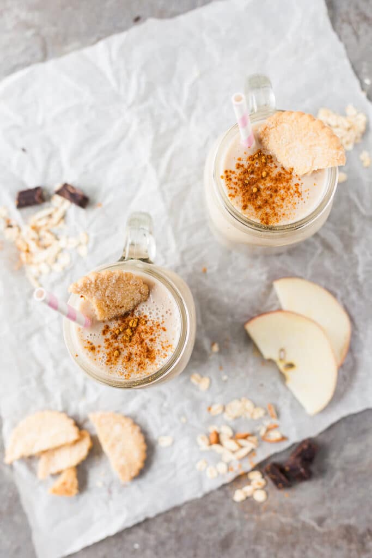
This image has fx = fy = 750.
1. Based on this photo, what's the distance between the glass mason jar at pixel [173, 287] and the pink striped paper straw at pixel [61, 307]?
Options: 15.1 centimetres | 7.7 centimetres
7.7 centimetres
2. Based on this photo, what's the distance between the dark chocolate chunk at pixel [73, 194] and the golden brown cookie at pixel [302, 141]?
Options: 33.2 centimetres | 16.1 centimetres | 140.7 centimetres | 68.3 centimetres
16.1 centimetres
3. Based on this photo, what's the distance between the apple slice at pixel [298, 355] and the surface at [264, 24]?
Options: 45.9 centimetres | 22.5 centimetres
22.5 centimetres
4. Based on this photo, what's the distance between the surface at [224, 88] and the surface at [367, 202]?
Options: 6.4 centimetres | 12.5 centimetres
12.5 centimetres
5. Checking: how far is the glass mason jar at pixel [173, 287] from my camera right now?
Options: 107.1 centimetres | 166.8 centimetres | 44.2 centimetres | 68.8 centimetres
44.2 centimetres
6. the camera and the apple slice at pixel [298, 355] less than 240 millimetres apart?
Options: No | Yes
No
